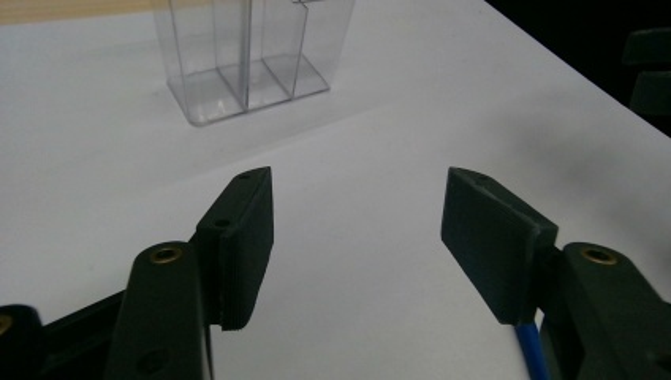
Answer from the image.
**Does the gap between the lens and the spot at pixel [412, 189] exceed 0.1 m? Reply YES or NO.**
YES

**Distance from the spot at pixel [102, 216] to the blue pen at [529, 349]? (Unit: m)**
Best guess: 0.270 m.

**How far off is the spot at pixel [499, 141] from whoever took this picture? (Unit: m)**
Around 0.325 m.

**Depth to the spot at pixel [573, 262], please. (Unit: m)**
0.068 m or so.

**The spot at pixel [204, 91] to the spot at pixel [573, 262], how far? (Unit: m)**
0.229 m

**The blue pen at [529, 349] — depth? (Unit: m)**
0.209 m, roughly.

**Is the spot at pixel [651, 314] or is the spot at pixel [102, 216] the farther one from the camera?**
It's the spot at pixel [102, 216].

**Tell me how far it is between the spot at pixel [651, 314] and the spot at pixel [499, 141]. (Unit: m)**
Roughly 0.295 m.

